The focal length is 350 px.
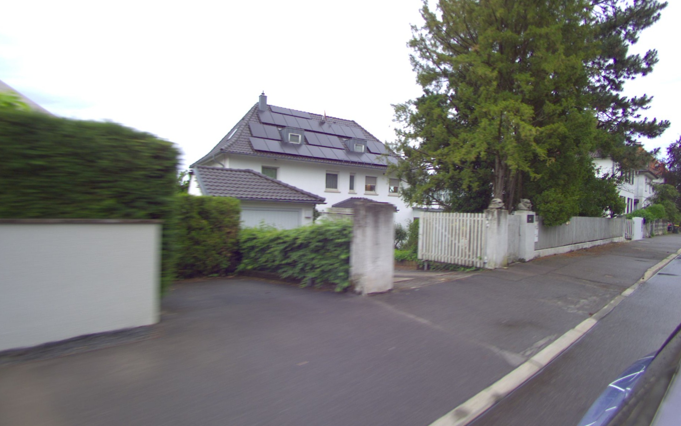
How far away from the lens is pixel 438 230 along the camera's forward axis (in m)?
9.71

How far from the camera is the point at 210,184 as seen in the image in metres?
13.5

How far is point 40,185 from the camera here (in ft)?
11.9

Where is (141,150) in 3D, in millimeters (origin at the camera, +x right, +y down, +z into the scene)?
(-2390, -725, 4213)

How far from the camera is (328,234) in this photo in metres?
6.25

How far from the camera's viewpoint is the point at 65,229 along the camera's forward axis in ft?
11.5

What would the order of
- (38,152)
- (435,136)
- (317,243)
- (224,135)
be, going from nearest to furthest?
(38,152), (317,243), (435,136), (224,135)

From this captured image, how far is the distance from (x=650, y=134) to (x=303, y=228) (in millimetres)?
16784

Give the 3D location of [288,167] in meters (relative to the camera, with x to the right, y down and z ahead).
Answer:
(-3.47, -2.88, 23.31)

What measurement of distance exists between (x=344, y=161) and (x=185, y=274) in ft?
55.9

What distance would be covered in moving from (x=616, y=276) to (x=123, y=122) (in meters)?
10.1

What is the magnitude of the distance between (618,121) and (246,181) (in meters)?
16.4

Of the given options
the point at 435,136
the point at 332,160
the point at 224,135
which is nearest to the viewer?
the point at 435,136

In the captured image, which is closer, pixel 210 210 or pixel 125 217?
pixel 125 217

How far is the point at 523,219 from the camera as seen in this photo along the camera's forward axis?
998 cm

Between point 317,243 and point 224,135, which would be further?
point 224,135

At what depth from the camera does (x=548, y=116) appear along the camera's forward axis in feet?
34.1

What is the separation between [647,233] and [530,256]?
84.7ft

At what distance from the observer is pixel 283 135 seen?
81.2 ft

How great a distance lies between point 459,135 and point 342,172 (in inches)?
601

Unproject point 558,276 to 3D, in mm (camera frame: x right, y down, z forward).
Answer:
(4902, 1365, 8047)

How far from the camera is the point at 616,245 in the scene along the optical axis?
52.1 feet
